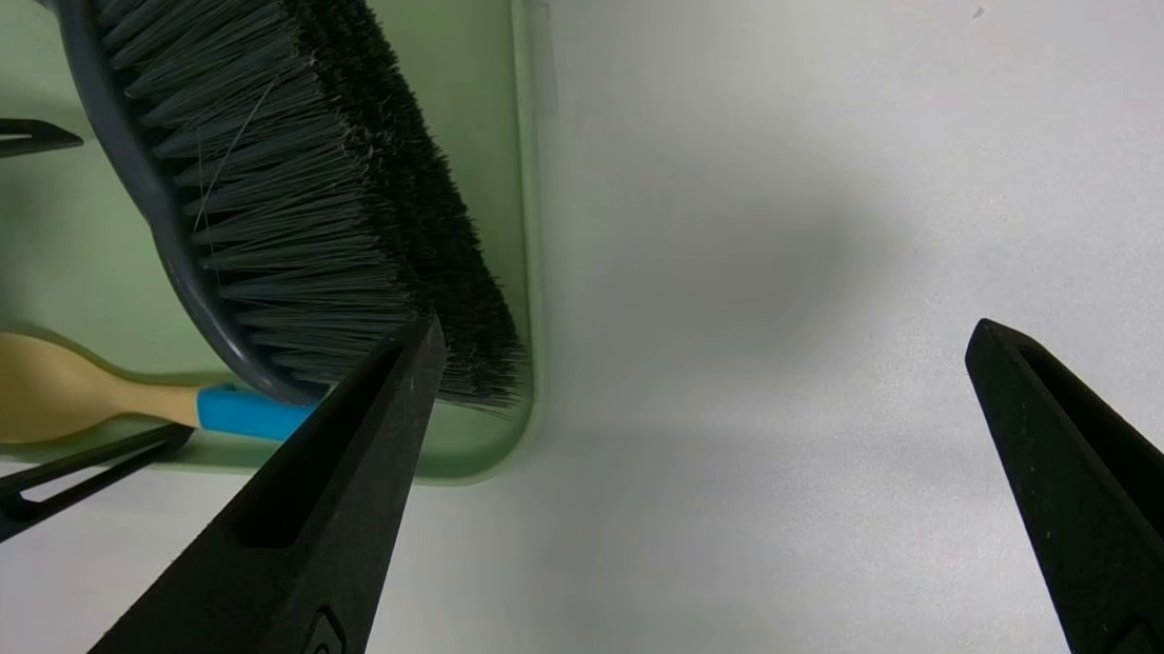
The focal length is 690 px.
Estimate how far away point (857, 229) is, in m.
0.194
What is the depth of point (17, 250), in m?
0.243
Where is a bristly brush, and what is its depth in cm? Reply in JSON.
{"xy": [247, 100], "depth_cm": 16.5}
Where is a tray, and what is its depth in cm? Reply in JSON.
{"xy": [64, 279], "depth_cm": 24.2}
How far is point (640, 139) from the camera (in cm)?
20.0
